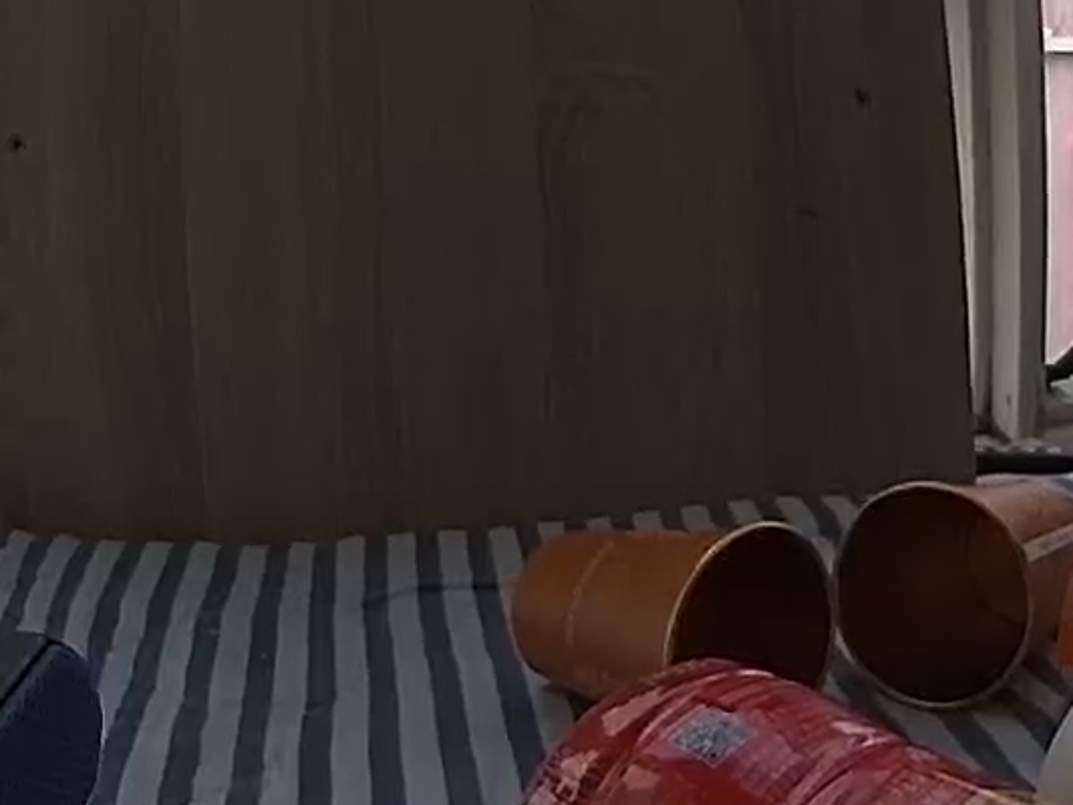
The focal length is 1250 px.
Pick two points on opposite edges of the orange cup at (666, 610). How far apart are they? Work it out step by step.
Actual size ≈ 10.3 cm
Opposite edges: (512, 618), (827, 602)
Apparent size = √((827 - 512)² + (618 - 602)²) = 315 px
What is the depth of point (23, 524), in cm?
56.2
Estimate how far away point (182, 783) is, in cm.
33.9
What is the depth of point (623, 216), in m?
0.60
